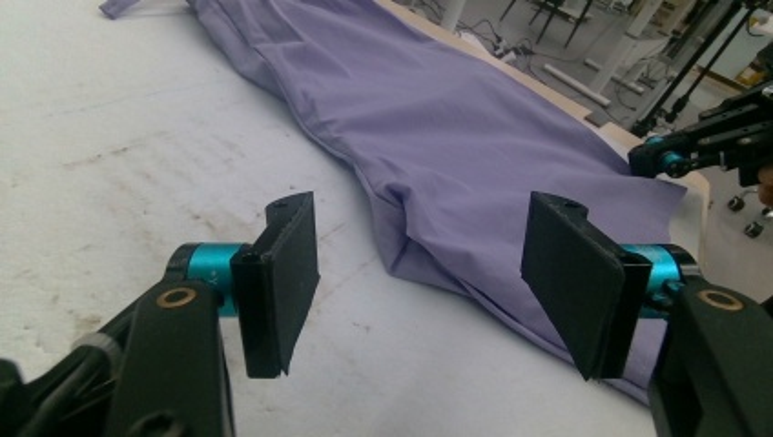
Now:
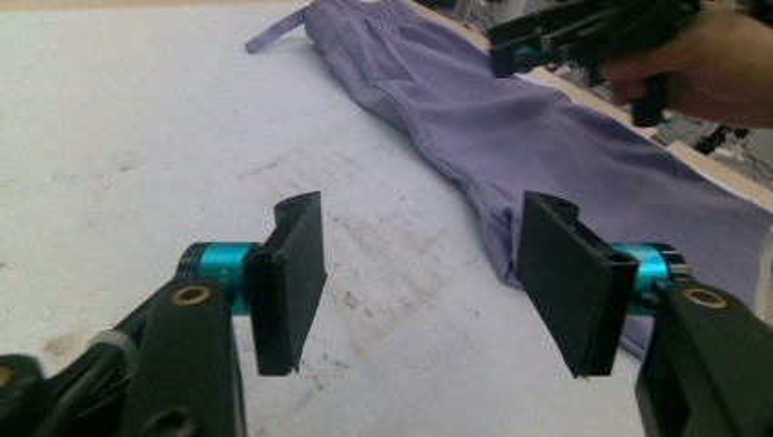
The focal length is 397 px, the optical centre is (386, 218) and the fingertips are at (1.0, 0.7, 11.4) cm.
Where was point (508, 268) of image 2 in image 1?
[395, 258]
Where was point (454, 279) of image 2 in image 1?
[349, 283]
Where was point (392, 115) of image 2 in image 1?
[273, 84]
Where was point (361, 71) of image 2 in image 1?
[241, 33]
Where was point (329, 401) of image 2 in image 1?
out of view
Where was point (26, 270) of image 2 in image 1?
out of view
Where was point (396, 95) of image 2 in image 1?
[278, 60]
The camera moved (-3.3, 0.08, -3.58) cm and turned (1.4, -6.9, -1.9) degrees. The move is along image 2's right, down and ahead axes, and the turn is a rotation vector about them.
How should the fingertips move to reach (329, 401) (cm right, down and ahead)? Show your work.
Match in image 1: out of view, so can't triangulate
Depth: about 14.6 cm
Right of the camera = (x - centre x) * depth / focal length = (329 - 386) * 14.6 / 397 = -2.1 cm
Down from the camera = (y - centre y) * depth / focal length = (401 - 218) * 14.6 / 397 = 6.7 cm
Offset = (right, down, depth) - fingertips = (-2.1, 6.7, 14.6) - (1.0, 0.7, 11.4) = (-3.1, 6.0, 3.2) cm
Would the fingertips close on that exact spot? no
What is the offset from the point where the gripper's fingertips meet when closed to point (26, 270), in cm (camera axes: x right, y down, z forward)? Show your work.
Match in image 1: out of view, so can't triangulate
Depth: about 15.4 cm
Right of the camera = (x - centre x) * depth / focal length = (26 - 386) * 15.4 / 397 = -14.0 cm
Down from the camera = (y - centre y) * depth / focal length = (270 - 218) * 15.4 / 397 = 2.0 cm
Offset = (right, down, depth) - fingertips = (-14.0, 2.0, 15.4) - (1.0, 0.7, 11.4) = (-15.0, 1.3, 4.0) cm
Would the fingertips close on that exact spot? no
